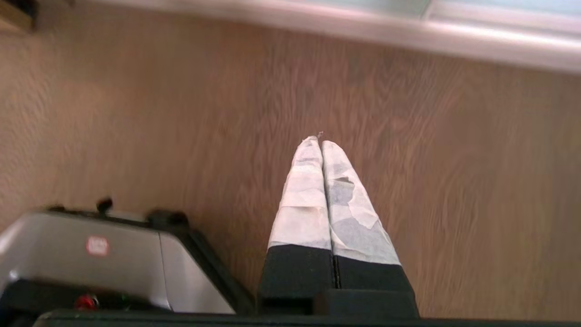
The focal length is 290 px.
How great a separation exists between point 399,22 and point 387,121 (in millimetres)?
207

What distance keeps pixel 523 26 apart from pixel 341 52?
0.350 meters

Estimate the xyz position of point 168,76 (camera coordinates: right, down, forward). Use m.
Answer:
(-0.305, -0.219, 0.723)

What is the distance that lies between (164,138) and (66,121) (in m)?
0.268

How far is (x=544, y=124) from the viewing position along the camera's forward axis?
24.90 inches

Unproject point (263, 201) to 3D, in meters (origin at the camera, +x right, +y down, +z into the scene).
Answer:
(-0.064, 0.086, 0.674)

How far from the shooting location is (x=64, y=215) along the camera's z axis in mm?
439

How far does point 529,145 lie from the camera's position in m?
0.633

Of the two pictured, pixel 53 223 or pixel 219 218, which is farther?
pixel 219 218

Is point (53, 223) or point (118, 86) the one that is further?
point (118, 86)

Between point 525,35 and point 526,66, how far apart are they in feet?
0.343

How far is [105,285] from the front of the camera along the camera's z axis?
16.55 inches

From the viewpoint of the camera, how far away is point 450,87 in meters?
0.655

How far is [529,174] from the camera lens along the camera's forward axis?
62.9 centimetres

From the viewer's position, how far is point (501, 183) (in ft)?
2.078

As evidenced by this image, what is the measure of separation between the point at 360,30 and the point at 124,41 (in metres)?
0.588

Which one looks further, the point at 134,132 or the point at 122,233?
the point at 134,132

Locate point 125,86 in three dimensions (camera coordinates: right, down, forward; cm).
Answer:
(-41.5, -19.7, 73.1)

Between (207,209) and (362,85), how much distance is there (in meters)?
0.460

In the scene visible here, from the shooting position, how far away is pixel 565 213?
0.618 meters

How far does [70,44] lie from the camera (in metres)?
0.755
